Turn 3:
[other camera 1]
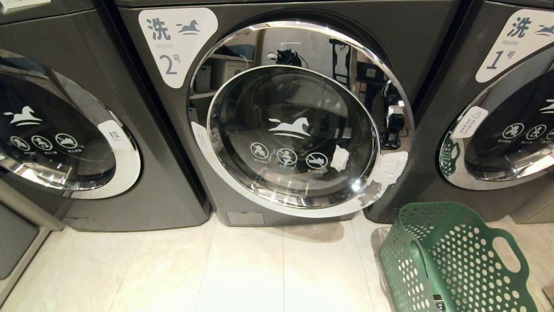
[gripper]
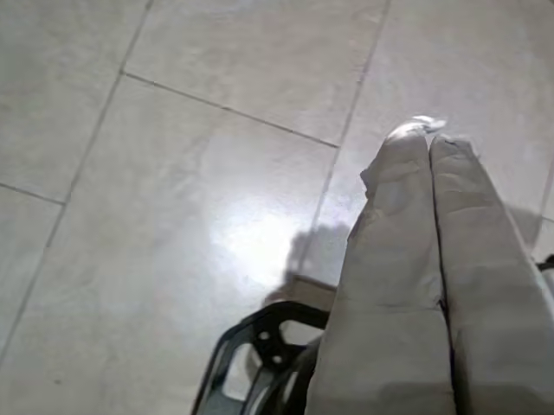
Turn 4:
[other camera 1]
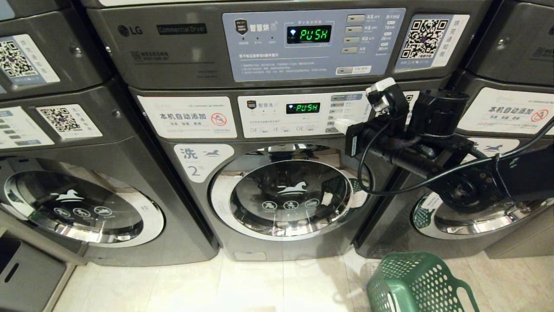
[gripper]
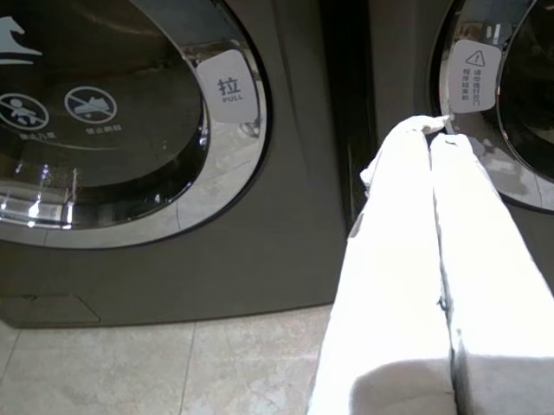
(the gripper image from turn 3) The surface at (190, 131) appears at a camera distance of 86 cm.
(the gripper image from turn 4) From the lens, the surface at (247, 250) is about 91 cm away.
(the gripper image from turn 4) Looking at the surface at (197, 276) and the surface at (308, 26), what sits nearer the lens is the surface at (308, 26).
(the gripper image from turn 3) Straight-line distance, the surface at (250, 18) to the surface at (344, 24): 14 cm.
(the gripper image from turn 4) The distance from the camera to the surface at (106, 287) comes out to 100 cm.
